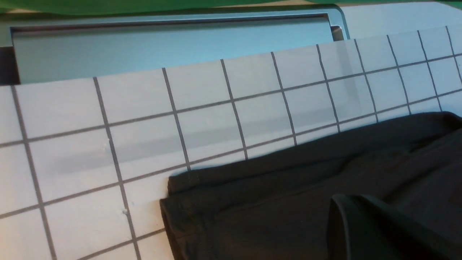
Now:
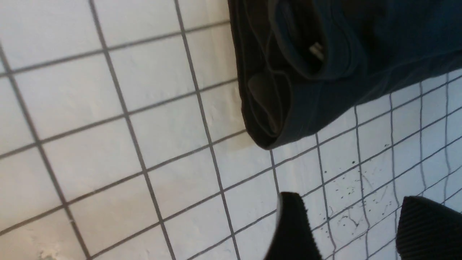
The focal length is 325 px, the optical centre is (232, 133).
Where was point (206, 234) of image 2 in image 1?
out of view
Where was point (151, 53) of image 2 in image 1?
out of view
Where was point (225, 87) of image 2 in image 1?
out of view
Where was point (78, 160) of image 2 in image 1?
out of view
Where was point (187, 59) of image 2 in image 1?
out of view
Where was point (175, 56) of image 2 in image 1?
out of view
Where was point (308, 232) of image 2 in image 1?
on the gripper
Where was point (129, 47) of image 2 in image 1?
out of view
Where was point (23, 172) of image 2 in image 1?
out of view
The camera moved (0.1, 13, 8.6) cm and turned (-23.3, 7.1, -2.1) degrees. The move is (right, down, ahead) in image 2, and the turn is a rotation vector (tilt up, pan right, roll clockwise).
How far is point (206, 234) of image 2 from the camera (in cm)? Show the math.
Same point in image 1: out of view, so can't triangulate
Estimated depth ~ 23.2 cm
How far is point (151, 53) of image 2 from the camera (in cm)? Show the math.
Same point in image 1: out of view, so can't triangulate
Estimated depth ~ 18.6 cm
